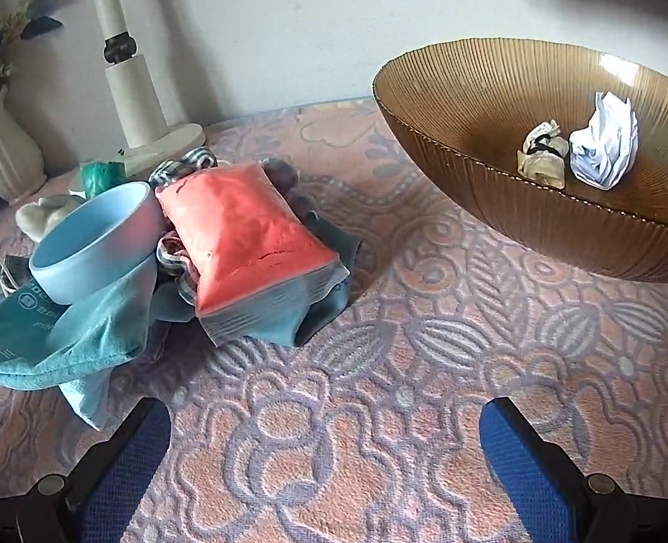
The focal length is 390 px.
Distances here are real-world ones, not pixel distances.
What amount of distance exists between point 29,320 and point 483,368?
0.194 meters

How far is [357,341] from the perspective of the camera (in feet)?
0.553

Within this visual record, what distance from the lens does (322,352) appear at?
16.8 centimetres

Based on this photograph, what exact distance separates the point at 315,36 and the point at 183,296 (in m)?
0.353

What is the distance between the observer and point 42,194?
37.7cm

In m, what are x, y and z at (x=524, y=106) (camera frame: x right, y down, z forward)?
(0.160, -0.140, 0.278)

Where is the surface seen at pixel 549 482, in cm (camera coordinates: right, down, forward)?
(4.6, 4.4, 6.4)

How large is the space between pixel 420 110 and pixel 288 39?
224 millimetres

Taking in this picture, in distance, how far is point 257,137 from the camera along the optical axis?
0.344m

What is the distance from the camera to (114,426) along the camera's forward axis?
6.03 inches

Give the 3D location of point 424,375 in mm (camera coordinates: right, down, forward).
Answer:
(37, 42, 150)

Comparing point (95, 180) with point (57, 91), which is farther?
point (57, 91)

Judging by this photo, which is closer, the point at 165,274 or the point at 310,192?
the point at 165,274

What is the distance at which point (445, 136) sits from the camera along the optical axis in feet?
0.828

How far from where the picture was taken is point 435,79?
260mm

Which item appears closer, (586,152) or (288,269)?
(288,269)

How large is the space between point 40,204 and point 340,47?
334 millimetres

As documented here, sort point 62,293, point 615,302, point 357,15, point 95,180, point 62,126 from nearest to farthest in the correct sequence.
point 62,293, point 615,302, point 95,180, point 357,15, point 62,126

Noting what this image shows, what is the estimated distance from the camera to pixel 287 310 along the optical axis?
0.457ft

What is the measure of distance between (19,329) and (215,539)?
113 mm

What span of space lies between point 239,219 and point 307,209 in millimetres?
31

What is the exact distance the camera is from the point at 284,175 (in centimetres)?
16.8

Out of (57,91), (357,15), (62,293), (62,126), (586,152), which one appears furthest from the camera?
(62,126)
